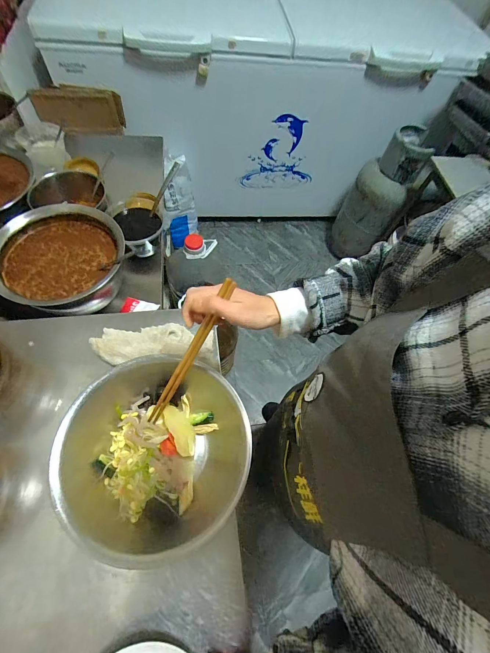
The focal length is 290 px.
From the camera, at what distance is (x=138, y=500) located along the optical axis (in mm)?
440

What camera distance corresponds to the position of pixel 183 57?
110.3 centimetres

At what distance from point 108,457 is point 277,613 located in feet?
3.37

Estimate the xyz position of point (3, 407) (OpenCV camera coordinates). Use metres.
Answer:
(-0.443, 0.149, 0.534)

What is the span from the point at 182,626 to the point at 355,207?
1629 millimetres

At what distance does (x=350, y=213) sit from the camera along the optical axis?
1.52 metres

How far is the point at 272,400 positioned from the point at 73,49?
1.58 meters

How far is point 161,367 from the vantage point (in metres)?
0.52

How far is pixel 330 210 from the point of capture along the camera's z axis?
1.92m

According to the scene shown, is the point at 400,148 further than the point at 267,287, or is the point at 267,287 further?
the point at 267,287

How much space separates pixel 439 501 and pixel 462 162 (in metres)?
1.50

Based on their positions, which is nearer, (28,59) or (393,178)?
(28,59)

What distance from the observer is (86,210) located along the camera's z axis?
0.72 m

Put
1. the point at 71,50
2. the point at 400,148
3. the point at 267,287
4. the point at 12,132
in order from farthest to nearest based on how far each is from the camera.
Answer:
the point at 267,287
the point at 400,148
the point at 71,50
the point at 12,132

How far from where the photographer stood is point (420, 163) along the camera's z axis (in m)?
1.33

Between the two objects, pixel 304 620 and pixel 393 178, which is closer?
pixel 304 620

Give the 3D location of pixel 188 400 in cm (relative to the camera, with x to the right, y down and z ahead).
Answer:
(-10.4, 13.8, 54.2)

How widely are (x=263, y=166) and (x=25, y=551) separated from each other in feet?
5.52

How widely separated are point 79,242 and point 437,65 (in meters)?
1.67

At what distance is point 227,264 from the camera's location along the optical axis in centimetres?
177.5

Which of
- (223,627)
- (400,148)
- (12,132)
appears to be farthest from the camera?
(400,148)

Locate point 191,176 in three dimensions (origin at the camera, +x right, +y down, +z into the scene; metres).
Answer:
(-0.257, -0.729, 1.413)

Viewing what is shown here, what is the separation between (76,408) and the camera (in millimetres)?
449
